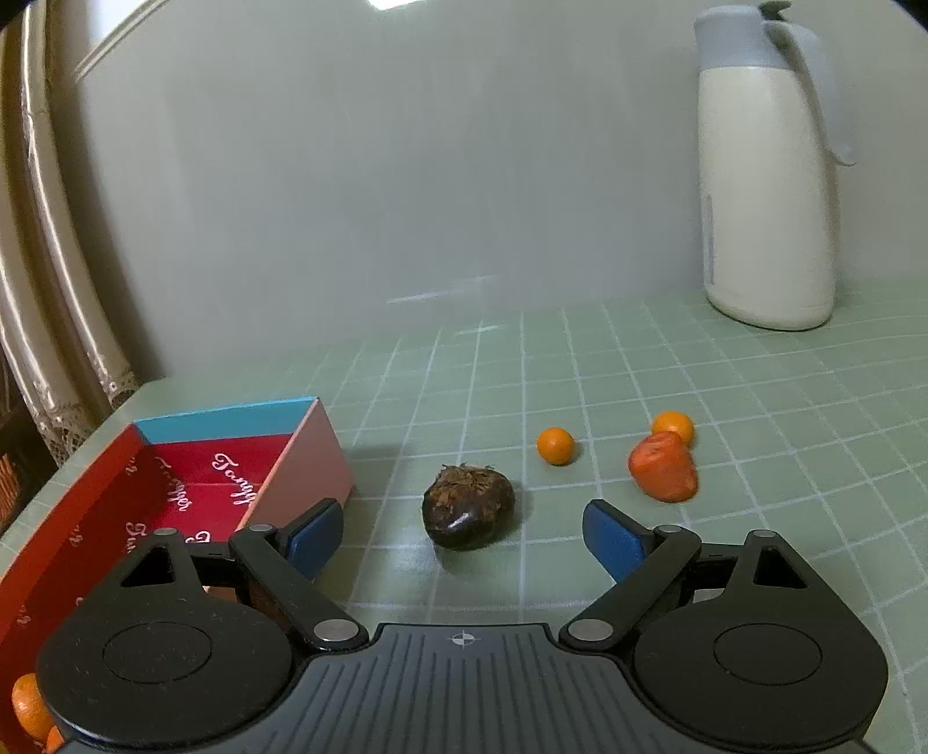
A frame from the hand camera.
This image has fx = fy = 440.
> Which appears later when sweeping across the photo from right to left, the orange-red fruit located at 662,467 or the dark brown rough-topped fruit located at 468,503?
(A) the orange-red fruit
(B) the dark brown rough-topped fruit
B
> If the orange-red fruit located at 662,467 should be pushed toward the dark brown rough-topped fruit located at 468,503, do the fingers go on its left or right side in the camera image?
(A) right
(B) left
A
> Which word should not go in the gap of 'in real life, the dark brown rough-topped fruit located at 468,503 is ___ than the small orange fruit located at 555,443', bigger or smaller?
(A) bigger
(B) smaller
B
